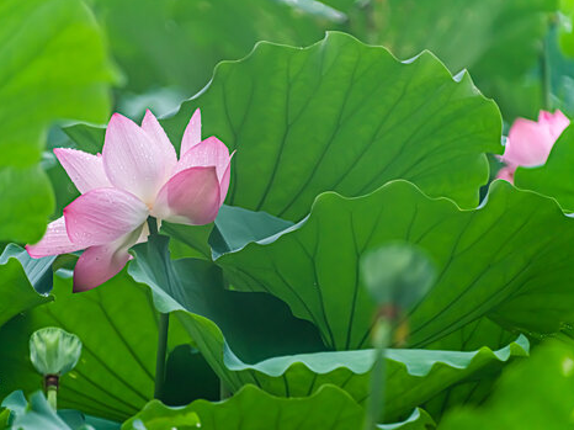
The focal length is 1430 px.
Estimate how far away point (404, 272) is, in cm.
129.6
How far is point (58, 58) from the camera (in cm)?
155.7
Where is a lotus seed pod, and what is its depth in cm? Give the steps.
Position in the image: (397, 275)
Edge pixels: (361, 269), (434, 281)
Size in the image = √((434 − 361)² + (281 − 269)²) = 74 px
Real size ≈ 6.7 cm
Depth = focal length × real size ÷ size in the image = 1430 × 6.7 ÷ 74 = 129.5 cm
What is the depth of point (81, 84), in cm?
154.5
